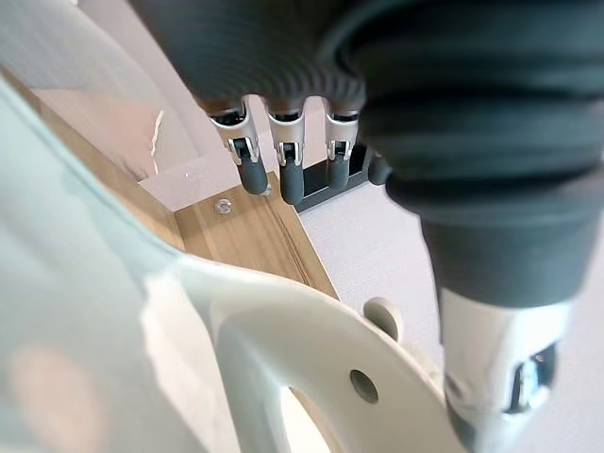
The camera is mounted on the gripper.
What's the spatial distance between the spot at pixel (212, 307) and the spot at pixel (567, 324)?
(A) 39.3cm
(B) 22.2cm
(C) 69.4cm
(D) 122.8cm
B
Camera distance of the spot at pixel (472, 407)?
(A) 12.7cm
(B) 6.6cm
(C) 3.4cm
B
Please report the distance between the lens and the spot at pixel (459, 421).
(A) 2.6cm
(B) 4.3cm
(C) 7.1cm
C
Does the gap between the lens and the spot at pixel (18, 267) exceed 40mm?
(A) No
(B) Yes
B
